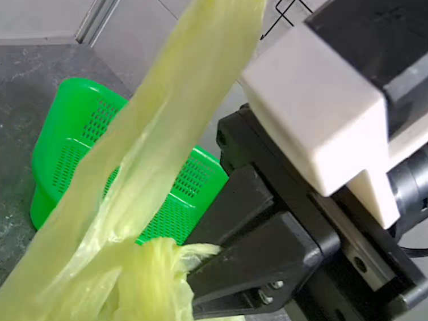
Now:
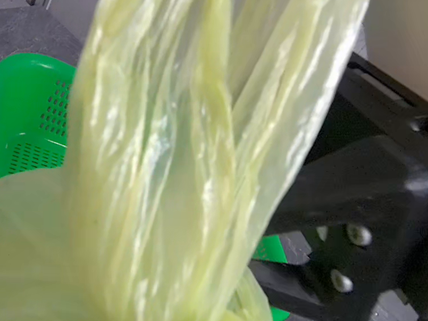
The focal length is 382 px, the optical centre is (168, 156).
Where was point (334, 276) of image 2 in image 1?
moved
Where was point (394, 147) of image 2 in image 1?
moved
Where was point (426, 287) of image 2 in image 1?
moved
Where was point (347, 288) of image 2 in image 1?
moved
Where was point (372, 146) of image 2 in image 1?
moved
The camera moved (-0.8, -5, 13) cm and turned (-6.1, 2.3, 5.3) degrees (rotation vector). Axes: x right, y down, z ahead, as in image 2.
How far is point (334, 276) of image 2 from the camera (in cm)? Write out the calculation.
Match in image 1: it moved, so can't triangulate
Depth ~ 11.8 cm
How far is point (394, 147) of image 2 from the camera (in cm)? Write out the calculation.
Match in image 1: it moved, so can't triangulate
Depth ~ 10.1 cm
